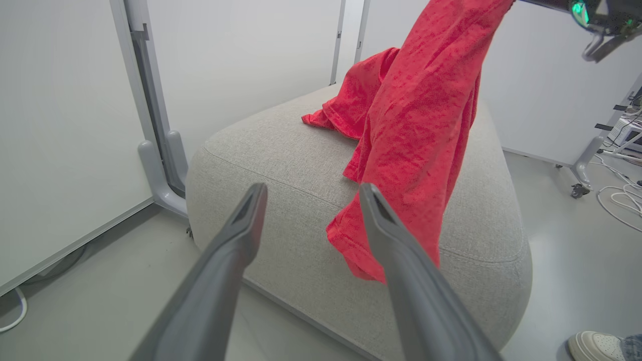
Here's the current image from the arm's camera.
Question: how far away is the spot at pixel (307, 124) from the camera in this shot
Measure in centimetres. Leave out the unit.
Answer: 46.4

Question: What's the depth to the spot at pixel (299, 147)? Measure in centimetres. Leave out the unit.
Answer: 39.5

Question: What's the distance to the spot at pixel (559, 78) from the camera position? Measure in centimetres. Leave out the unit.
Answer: 102.9

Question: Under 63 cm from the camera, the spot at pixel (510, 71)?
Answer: no

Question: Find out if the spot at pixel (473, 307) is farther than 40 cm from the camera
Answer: no

